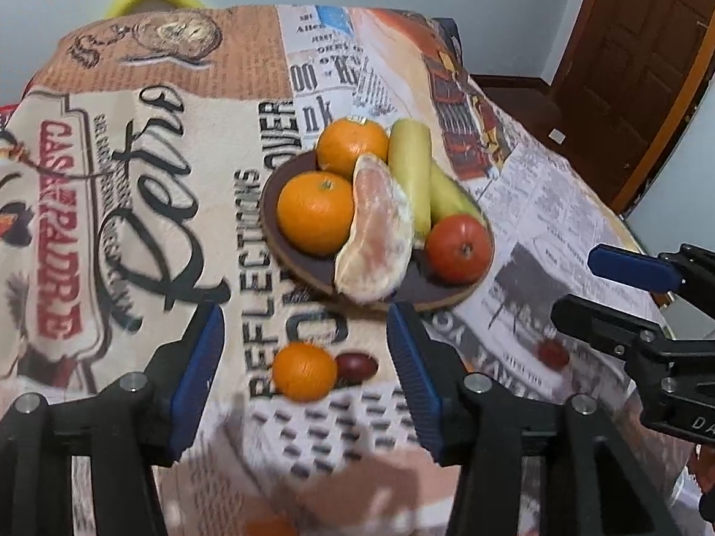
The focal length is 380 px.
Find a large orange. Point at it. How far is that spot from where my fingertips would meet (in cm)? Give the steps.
Where the fingertips would meet: at (306, 311), depth ≈ 13.1 cm
Large orange: at (314, 206), depth ≈ 25.4 cm
Forward = object depth - fingertip depth = 25.4 - 13.1 = 12.3 cm
Right of the fingertips ≈ 0.5 cm
Down from the fingertips ≈ -3.9 cm
Distance = √(forward² + right² + down²) = √(12.3² + 0.5² + (-3.9)²) = 12.9 cm
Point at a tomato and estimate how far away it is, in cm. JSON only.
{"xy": [458, 245], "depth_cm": 23.6}
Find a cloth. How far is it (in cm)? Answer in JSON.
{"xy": [110, 212], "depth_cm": 27.8}
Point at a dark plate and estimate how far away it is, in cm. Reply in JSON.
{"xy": [420, 289], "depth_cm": 25.7}
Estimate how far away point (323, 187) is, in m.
0.262
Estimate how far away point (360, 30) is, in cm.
52.0
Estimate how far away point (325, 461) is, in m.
0.178
